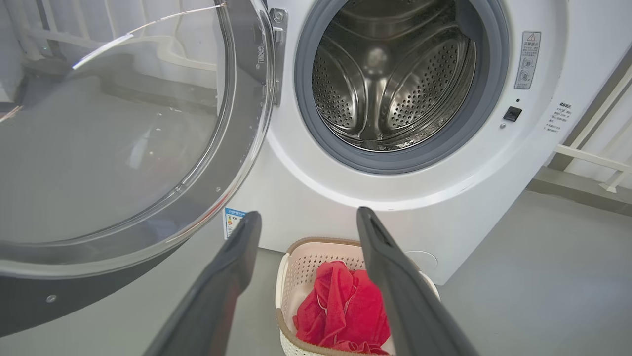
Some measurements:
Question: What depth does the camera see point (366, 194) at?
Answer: 50.0 cm

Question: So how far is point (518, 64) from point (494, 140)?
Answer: 12.4 cm

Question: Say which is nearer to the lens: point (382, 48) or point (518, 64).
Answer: Point (518, 64)

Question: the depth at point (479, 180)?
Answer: 43.6 cm

